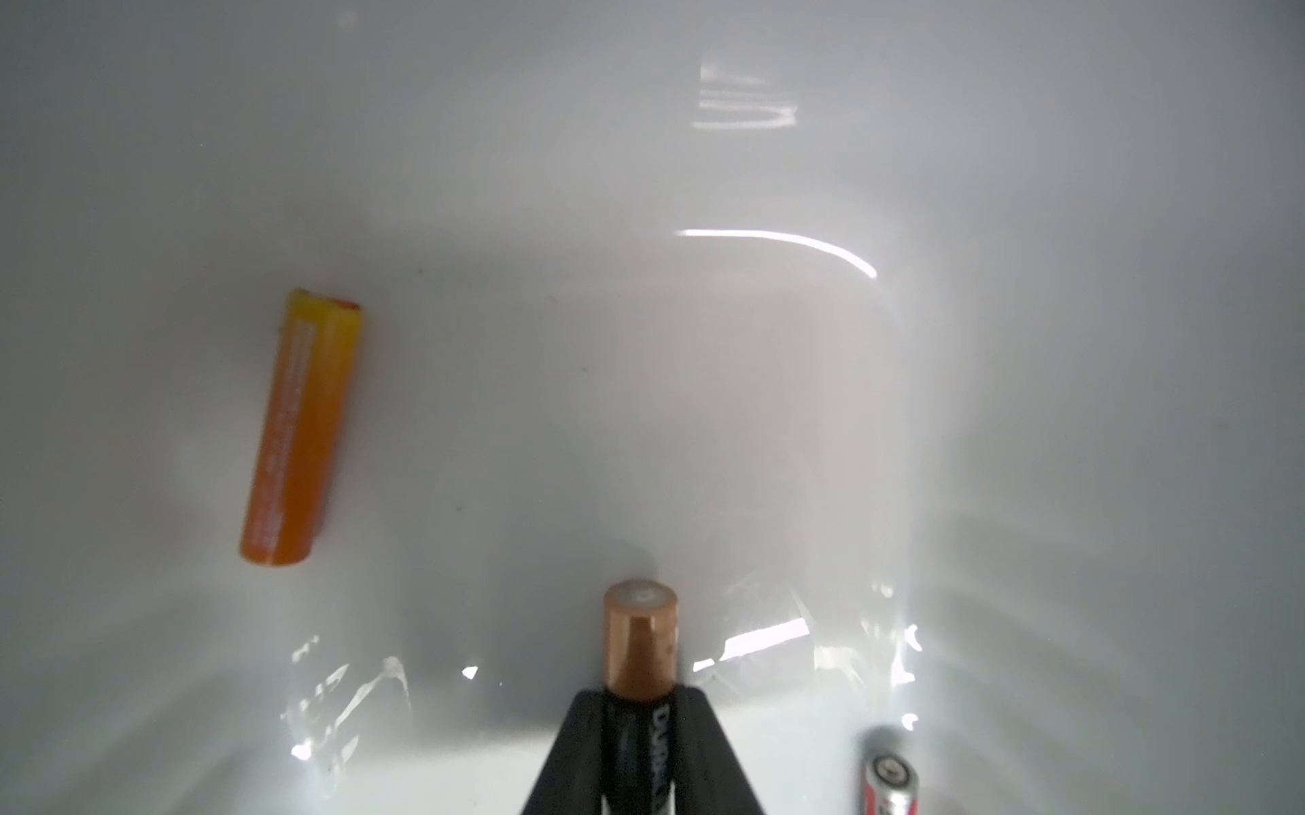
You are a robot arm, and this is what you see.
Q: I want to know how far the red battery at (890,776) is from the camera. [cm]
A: 10.4 cm.
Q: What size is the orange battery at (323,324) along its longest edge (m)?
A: 0.043 m.
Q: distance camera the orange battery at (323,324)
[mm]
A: 71 mm.
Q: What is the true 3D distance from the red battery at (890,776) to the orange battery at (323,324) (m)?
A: 0.143 m.
